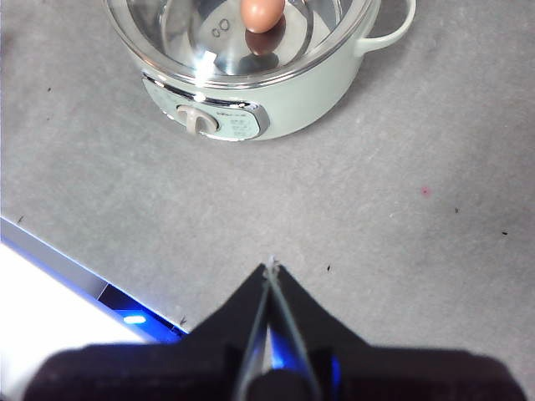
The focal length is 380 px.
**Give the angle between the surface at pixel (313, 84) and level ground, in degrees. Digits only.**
86

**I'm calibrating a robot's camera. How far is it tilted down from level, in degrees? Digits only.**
79

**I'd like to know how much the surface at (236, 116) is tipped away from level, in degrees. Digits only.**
83

